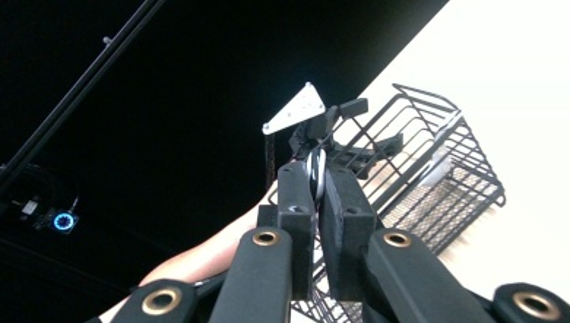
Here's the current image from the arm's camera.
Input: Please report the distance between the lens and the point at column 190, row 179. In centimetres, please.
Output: approx. 121.6 cm
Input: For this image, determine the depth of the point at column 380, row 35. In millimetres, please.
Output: approx. 1206 mm
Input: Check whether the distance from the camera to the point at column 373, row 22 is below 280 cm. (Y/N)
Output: Y
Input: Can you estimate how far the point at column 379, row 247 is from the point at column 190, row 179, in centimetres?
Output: approx. 121.2 cm
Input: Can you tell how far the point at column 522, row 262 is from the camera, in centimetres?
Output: approx. 26.7 cm
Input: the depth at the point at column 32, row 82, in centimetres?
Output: approx. 86.4 cm
